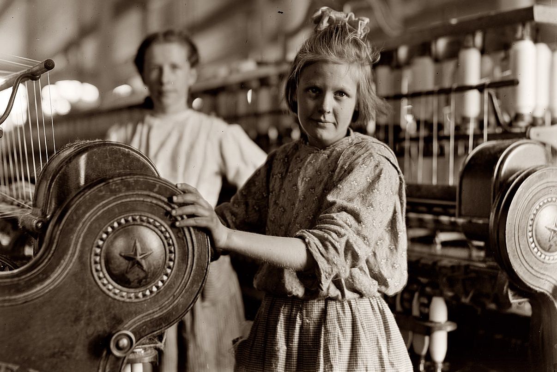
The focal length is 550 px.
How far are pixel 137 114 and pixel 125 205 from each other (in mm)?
899

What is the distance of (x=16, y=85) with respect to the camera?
1069mm

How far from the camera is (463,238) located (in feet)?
7.66

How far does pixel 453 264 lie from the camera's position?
1.95 metres

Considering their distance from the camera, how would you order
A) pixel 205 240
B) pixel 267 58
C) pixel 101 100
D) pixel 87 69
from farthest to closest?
pixel 267 58, pixel 101 100, pixel 87 69, pixel 205 240

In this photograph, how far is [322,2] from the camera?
258 centimetres

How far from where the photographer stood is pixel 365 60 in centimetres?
126

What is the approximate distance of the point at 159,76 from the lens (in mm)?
1755

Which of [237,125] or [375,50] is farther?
[237,125]

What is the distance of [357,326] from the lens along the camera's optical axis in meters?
1.21

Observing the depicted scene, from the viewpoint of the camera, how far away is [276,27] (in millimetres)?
3135

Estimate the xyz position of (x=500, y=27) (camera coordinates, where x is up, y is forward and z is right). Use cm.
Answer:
(61, 210, 85)

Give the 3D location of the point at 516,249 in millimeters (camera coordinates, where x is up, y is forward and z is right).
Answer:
(-172, 1475, 640)

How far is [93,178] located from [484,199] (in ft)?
3.77

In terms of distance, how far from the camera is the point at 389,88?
8.77 ft

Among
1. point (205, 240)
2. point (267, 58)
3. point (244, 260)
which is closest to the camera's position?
point (205, 240)

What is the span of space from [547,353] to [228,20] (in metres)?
1.68

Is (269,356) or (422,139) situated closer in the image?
(269,356)

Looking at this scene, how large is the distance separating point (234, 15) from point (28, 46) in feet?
4.67

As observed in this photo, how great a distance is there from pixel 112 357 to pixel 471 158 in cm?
125

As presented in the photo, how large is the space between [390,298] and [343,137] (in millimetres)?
1009

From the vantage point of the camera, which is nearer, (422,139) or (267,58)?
(422,139)

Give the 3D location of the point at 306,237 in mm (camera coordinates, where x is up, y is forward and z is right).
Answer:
(-101, 1062, 54)
